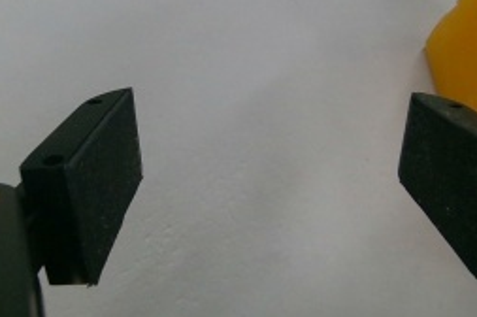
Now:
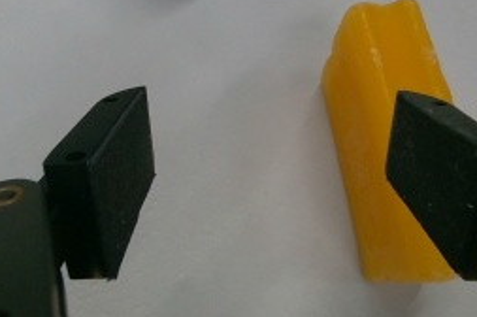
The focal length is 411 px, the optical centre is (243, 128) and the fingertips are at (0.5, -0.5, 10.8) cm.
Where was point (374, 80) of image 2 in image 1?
out of view
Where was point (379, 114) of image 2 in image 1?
out of view
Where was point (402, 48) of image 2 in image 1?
out of view
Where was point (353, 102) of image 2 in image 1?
out of view
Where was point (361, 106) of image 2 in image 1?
out of view
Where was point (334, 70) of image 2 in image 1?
[458, 25]
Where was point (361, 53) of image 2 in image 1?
out of view
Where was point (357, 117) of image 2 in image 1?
out of view
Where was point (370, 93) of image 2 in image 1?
out of view
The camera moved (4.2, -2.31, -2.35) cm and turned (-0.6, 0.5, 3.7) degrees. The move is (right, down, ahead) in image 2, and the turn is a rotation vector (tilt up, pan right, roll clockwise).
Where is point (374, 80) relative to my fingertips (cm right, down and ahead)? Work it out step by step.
Same point in image 1: out of view, so can't triangulate
Depth ≈ 15.6 cm
Right of the camera = (x − centre x) × depth ÷ focal length = (374 − 243) × 15.6 ÷ 411 = 5.0 cm
Down from the camera = (y − centre y) × depth ÷ focal length = (80 − 128) × 15.6 ÷ 411 = -1.8 cm
Offset = (right, down, depth) − fingertips = (5.0, -1.8, 15.6) − (0.5, -0.5, 10.8) = (4.5, -1.3, 4.8) cm
Between the fingers? no
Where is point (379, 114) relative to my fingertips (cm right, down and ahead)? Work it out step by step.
Same point in image 1: out of view, so can't triangulate
Depth ≈ 15.4 cm
Right of the camera = (x − centre x) × depth ÷ focal length = (379 − 243) × 15.4 ÷ 411 = 5.1 cm
Down from the camera = (y − centre y) × depth ÷ focal length = (114 − 128) × 15.4 ÷ 411 = -0.5 cm
Offset = (right, down, depth) − fingertips = (5.1, -0.5, 15.4) − (0.5, -0.5, 10.8) = (4.6, 0.0, 4.6) cm
Between the fingers? no
